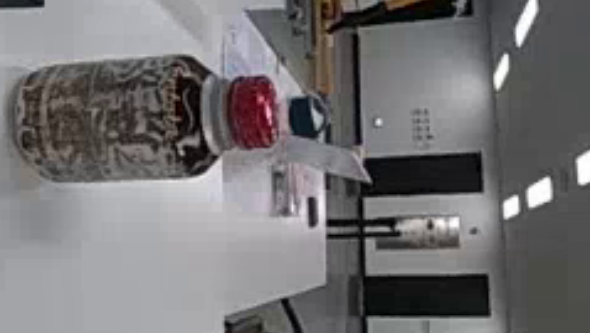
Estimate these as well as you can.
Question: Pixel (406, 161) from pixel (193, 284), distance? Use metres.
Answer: Close to 8.815 metres.

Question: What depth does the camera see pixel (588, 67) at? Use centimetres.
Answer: About 490.3 centimetres from the camera.

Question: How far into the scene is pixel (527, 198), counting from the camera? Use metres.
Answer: Close to 7.236 metres.

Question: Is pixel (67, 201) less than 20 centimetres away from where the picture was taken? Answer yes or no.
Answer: No

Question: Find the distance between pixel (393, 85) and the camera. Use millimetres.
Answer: Close to 9093 millimetres.

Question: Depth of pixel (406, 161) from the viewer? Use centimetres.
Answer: Estimated at 909.9 centimetres.

